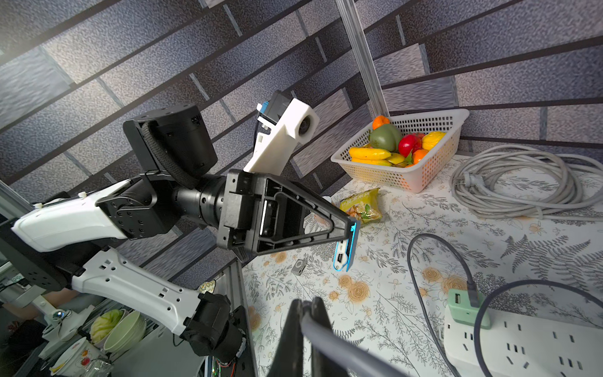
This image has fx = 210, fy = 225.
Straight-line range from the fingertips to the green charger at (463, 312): 29.3 centimetres.
